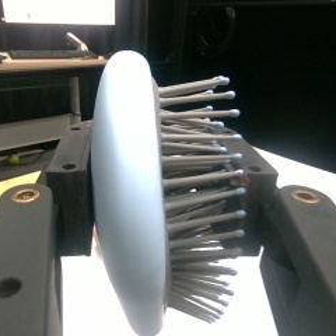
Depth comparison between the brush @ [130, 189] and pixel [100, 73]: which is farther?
Pixel [100, 73].
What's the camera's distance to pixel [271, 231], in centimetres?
Roughly 8.5 cm.
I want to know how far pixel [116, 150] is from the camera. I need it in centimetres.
Roughly 7.5 cm.
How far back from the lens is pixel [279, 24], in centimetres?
Roughly 127.0 cm.
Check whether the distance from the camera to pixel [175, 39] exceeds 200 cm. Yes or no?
No.
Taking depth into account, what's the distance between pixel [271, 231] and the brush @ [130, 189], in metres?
Roughly 0.040 m.
